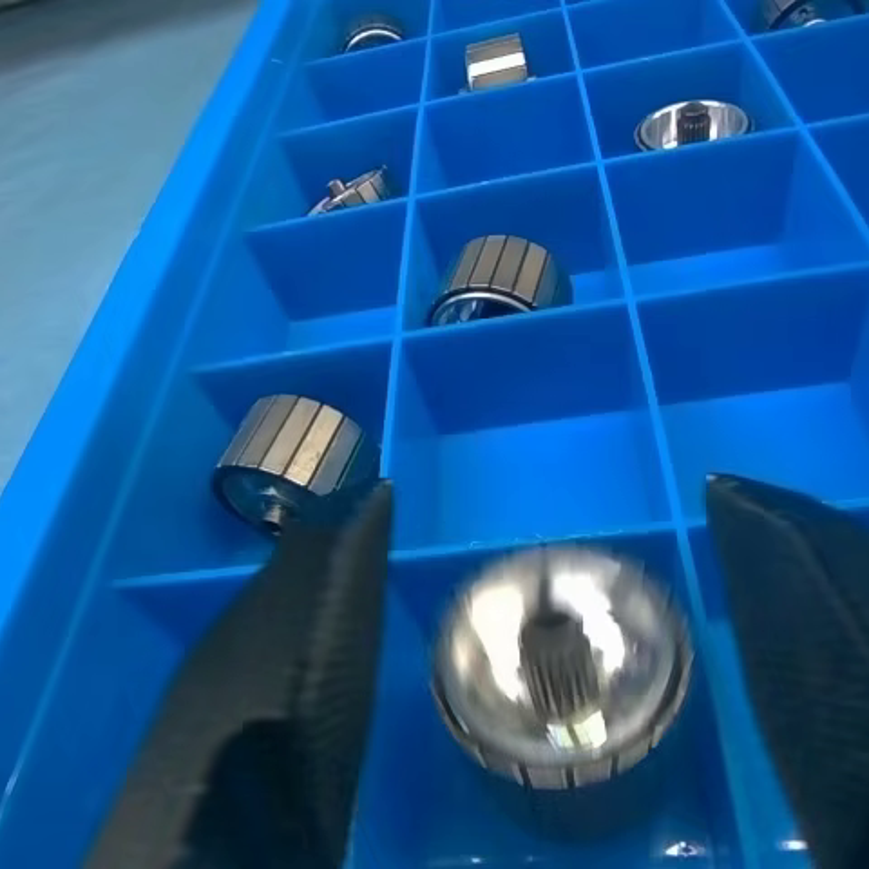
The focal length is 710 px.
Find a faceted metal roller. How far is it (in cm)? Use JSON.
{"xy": [299, 457], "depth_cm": 15.0}
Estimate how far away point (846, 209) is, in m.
0.160
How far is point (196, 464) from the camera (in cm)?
16.0
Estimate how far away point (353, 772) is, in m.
0.075
